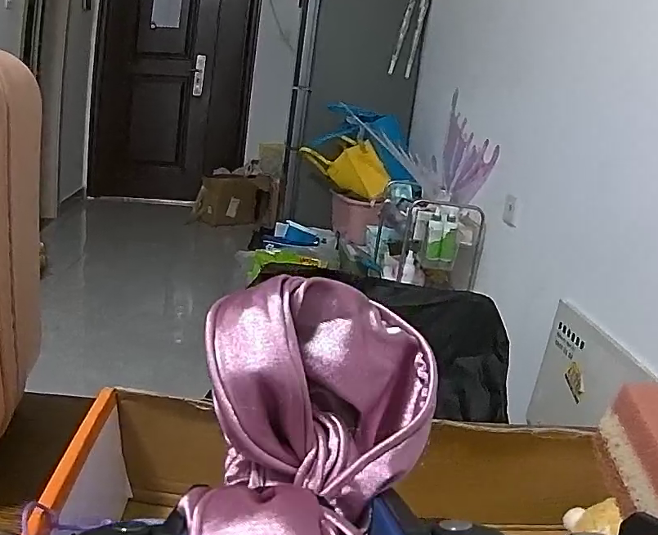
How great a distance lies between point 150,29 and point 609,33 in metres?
3.67

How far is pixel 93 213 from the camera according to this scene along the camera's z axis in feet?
13.02

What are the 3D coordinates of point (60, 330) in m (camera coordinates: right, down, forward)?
(-1.061, 0.232, 2.255)

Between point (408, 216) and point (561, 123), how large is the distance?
1.884 feet

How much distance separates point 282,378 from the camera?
0.464ft

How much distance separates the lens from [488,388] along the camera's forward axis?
104.2 cm

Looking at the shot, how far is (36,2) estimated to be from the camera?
2.98m

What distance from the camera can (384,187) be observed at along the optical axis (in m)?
2.42

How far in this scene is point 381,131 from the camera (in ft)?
7.79

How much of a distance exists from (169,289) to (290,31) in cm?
238.6

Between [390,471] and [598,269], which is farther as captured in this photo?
[598,269]

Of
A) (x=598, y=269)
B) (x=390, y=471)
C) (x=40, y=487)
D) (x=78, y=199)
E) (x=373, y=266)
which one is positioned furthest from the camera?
(x=78, y=199)

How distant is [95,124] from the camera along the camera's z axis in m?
4.26

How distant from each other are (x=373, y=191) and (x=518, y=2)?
975 mm

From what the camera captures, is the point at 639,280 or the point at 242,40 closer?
the point at 639,280

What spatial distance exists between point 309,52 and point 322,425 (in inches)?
107.04

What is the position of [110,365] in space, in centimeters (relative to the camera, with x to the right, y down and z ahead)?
(-77.6, 33.6, 206.0)

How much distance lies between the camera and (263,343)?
0.471ft

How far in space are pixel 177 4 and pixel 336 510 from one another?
4568 millimetres

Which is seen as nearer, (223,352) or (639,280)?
(223,352)

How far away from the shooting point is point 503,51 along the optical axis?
1.84m

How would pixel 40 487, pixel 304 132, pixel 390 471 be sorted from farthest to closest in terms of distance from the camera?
pixel 304 132, pixel 40 487, pixel 390 471

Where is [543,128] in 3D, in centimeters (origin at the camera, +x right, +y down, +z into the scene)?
(57.7, -38.5, 156.0)
